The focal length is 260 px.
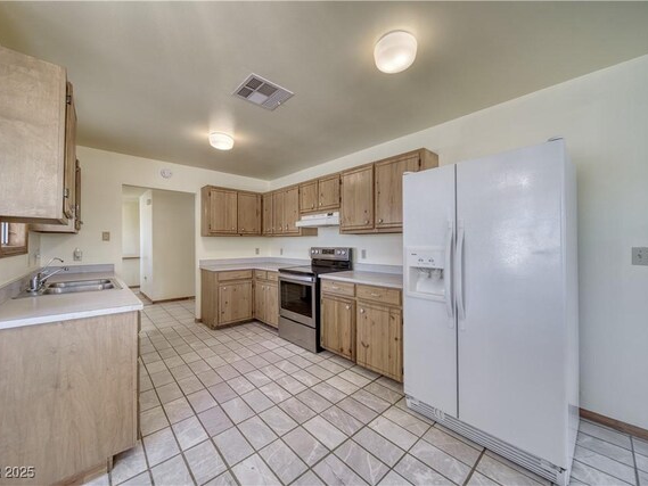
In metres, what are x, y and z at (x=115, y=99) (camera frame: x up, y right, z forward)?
(1.28, -1.84, 2.42)

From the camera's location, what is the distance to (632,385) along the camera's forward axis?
173cm

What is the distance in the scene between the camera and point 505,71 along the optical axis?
1886 millimetres

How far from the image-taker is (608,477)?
142 centimetres

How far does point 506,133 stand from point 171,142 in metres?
3.74

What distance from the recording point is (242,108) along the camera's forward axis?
252 centimetres

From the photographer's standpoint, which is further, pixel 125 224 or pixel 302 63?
pixel 125 224

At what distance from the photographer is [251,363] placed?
2.88 metres

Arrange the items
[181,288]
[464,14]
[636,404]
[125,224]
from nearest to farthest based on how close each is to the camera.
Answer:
[464,14], [636,404], [181,288], [125,224]

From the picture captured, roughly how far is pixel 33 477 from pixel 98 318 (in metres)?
0.79

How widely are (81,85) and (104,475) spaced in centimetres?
276

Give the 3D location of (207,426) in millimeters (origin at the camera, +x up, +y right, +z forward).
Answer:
(-1321, -827, 1934)

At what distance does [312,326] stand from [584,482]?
7.83 feet

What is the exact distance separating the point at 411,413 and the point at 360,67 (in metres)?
2.64

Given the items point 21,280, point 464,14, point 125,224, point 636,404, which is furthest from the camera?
point 125,224

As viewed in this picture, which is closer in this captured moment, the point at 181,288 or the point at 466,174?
the point at 466,174

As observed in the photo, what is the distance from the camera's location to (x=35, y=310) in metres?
1.51

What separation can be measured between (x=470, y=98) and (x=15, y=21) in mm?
3141

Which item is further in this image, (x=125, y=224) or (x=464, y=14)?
(x=125, y=224)

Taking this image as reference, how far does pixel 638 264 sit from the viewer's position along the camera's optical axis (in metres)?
1.72

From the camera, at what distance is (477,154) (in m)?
2.48

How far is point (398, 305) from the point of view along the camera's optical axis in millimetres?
2352

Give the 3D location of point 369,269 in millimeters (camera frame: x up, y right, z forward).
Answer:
(-337, 606, 3370)
